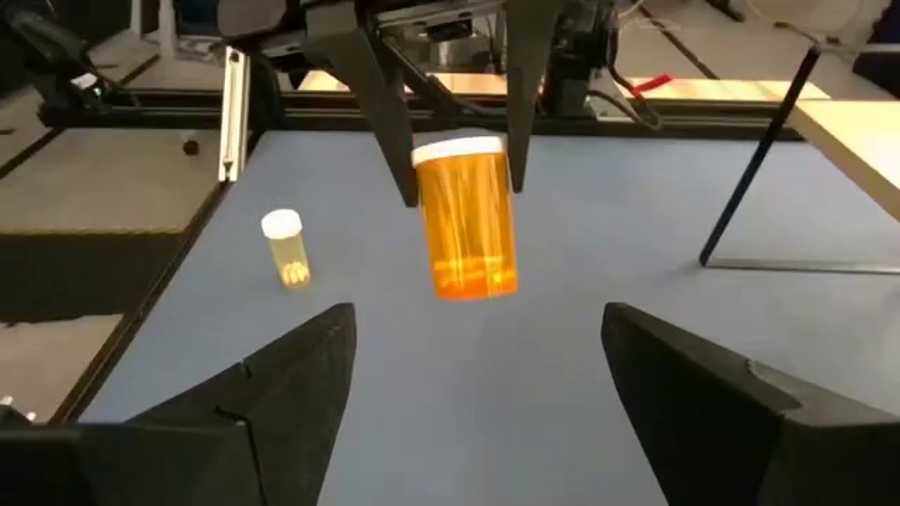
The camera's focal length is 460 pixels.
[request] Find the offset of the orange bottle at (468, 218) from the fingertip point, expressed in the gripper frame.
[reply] 0.1 inches left, 0.1 inches up, 3.4 inches forward
